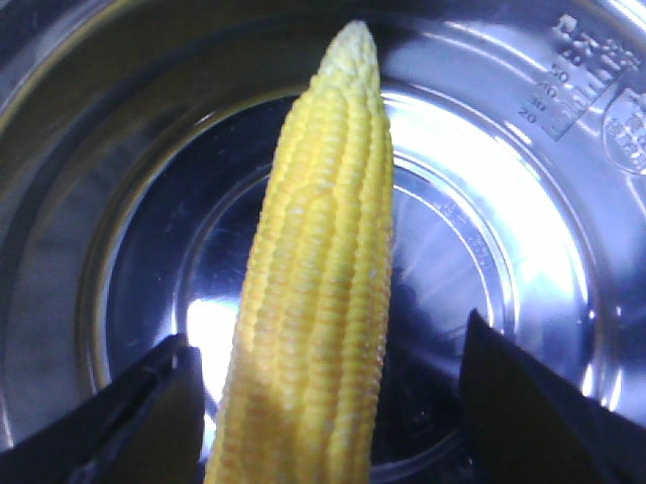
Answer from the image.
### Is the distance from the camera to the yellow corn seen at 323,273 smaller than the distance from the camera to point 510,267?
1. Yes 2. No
1

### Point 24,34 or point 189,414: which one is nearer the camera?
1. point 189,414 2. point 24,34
1

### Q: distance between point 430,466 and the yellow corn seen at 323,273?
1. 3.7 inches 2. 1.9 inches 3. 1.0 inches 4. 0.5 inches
1

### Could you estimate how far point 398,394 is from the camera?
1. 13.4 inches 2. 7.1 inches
2

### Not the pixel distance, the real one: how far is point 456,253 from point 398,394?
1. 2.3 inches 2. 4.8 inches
1

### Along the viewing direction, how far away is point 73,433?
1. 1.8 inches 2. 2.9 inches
2

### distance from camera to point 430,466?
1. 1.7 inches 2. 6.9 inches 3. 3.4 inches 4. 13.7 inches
2

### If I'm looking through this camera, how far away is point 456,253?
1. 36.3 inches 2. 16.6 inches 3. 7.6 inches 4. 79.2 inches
3

